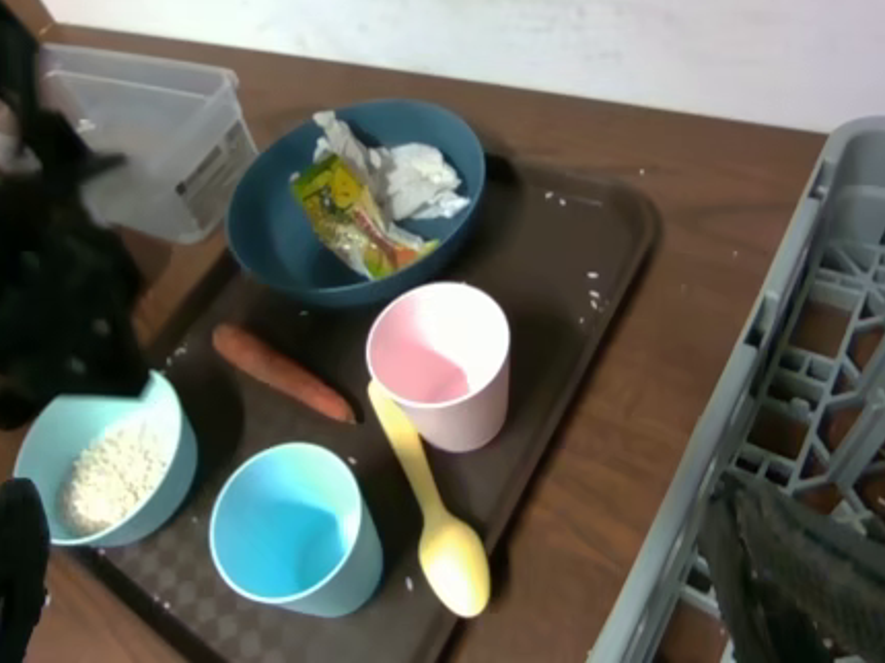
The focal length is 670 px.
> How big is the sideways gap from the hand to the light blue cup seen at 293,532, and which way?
Roughly 3.9 cm to the left.
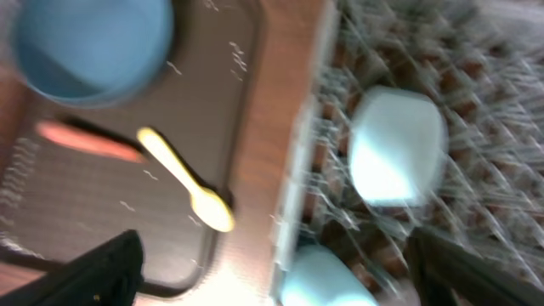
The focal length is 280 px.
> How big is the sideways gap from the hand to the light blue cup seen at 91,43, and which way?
Roughly 25.0 cm to the left.
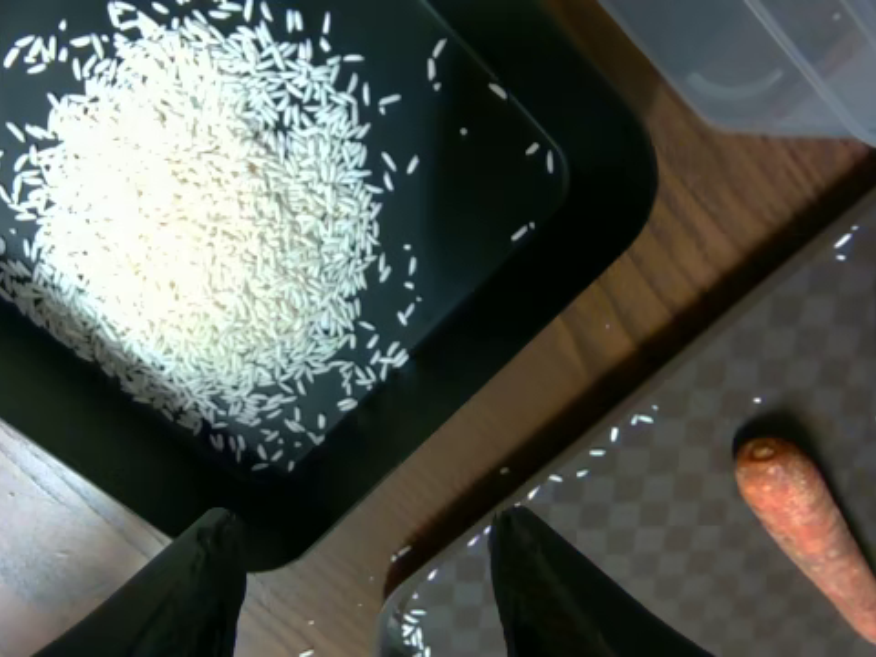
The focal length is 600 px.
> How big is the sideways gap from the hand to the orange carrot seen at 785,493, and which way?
Roughly 15.6 cm to the right.
